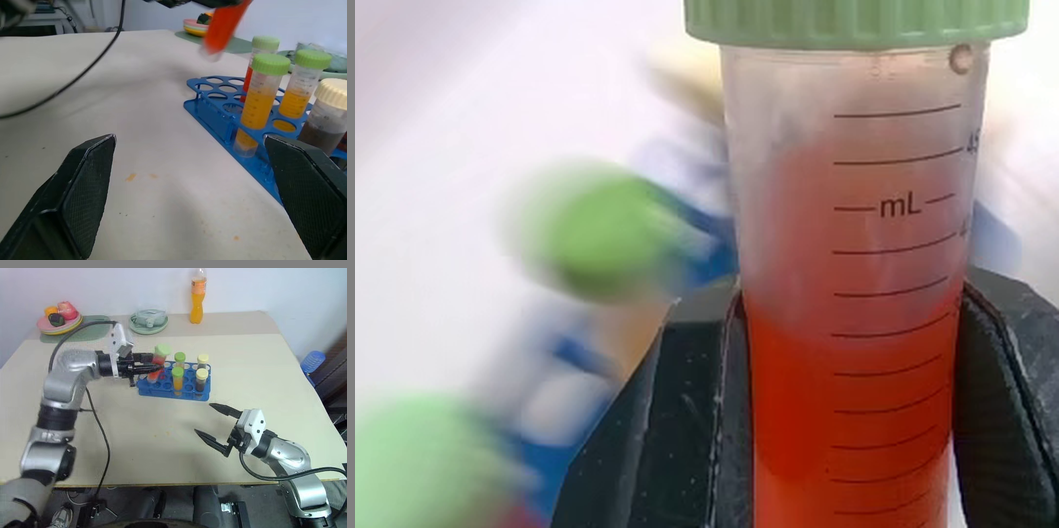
- the surface at (862, 388) further than 20cm from cam
- No
- Let me know whether the red test tube near (854, 402) is farther from the camera than 5cm.
- Yes
- What is the true 3D distance from the surface at (831, 444) to the red test tube near (854, 402)?
- Approx. 0.7cm
- Give the depth of the surface at (870, 302) relative to the camera.
- Approx. 7.5cm
- The surface at (565, 204) is how far from the camera?
- Approx. 19.3cm
- If I'm looking through this camera, how far away is the surface at (1040, 303)?
- Approx. 7.9cm
- Estimate depth: the surface at (1034, 411).
- Approx. 6.5cm
- What distance is the surface at (787, 146) from the camera at?
- Approx. 7.1cm
